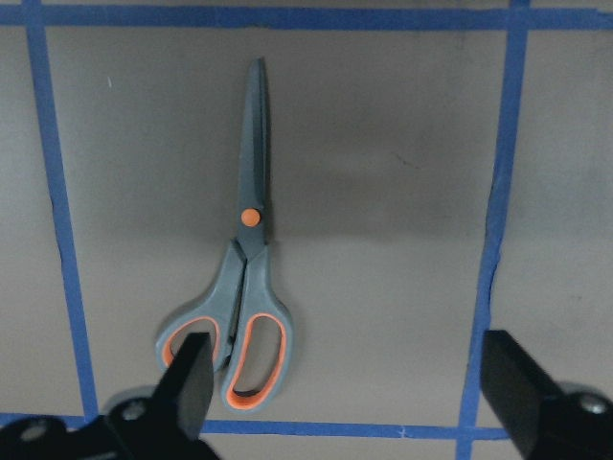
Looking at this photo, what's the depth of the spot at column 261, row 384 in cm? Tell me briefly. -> The spot at column 261, row 384 sits about 27.0 cm away.
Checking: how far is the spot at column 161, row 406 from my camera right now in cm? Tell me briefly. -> The camera is 10.3 cm from the spot at column 161, row 406.
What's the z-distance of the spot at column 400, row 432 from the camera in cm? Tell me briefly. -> Looks like 27.8 cm.
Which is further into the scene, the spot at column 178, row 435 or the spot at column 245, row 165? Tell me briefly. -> The spot at column 245, row 165 is the farther one.
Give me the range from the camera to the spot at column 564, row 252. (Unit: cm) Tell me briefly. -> Close to 24.5 cm.
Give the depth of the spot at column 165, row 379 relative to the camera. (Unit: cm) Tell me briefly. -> Somewhere near 11.4 cm.
